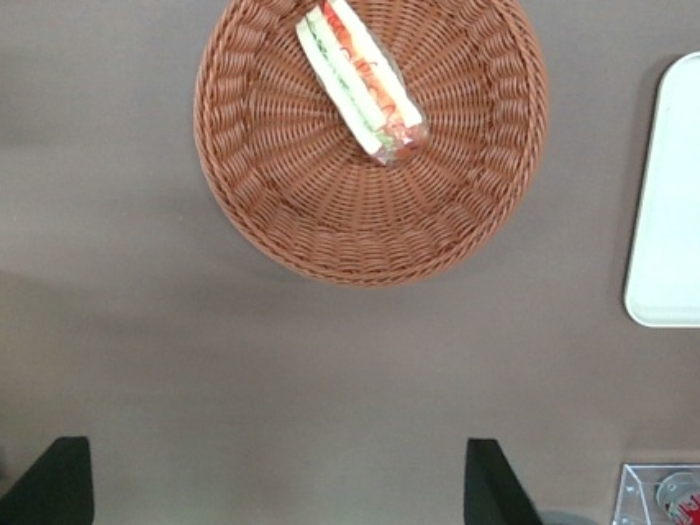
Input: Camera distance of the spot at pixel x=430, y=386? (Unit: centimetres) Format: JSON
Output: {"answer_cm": 67.2}
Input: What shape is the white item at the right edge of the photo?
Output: It looks like a rectangle with rounded corners, though part of it is cut off by the edge of the photo.
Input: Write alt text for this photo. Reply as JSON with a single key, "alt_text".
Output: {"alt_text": "Top-down view of a wrapped sandwich in a woven basket on a grey surface, with a white tray to the right and two dark gripper fingers at the bottom."}
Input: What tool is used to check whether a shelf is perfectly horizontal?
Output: A spirit level
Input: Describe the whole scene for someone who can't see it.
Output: The camera looks down on a plain grey surface, where a brown wicker basket holds a wrapped sandwich. A white tray is partly visible on the right, and a clear container holding something with a red and white label sits in the bottom right corner. Two dark gripper fingers reach in from the bottom edge.
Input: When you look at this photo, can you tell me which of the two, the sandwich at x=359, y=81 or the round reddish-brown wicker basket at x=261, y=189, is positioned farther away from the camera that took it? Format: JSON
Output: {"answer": "round reddish-brown wicker basket"}
